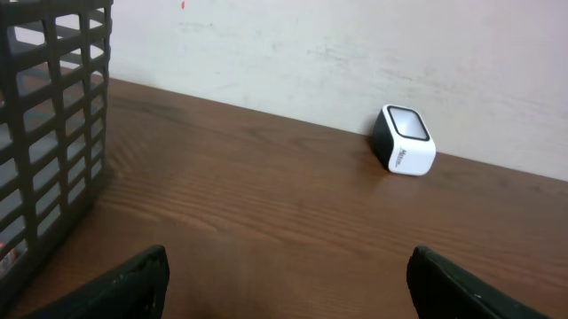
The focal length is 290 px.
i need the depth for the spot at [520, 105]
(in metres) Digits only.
0.598
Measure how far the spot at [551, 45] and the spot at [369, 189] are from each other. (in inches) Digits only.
17.9
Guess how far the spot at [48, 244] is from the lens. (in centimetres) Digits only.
23.4
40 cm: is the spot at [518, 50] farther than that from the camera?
Yes
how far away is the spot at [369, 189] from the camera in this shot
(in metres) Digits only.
0.457
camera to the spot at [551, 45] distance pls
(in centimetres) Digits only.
53.4
